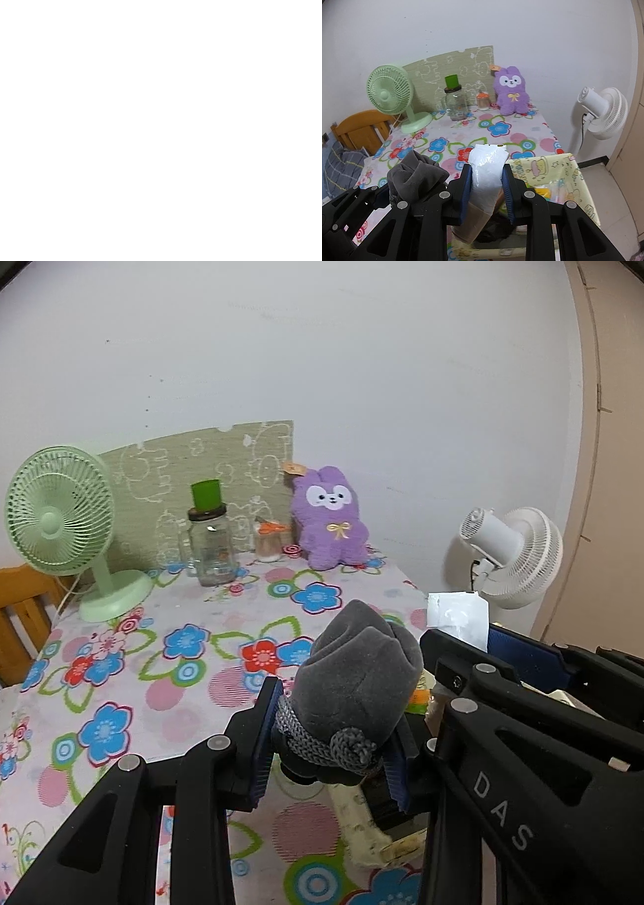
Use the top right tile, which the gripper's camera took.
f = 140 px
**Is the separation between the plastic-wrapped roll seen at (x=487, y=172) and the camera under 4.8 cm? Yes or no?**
No.

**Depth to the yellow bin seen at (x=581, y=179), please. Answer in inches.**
Roughly 6.6 in.

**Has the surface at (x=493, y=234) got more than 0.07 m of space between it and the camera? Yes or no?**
Yes.

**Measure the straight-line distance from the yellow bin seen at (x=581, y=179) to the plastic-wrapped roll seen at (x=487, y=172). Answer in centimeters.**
Roughly 16.6 cm.

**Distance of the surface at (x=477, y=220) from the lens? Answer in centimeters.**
Roughly 10.3 cm.

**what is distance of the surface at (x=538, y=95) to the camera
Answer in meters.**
Roughly 0.659 m.

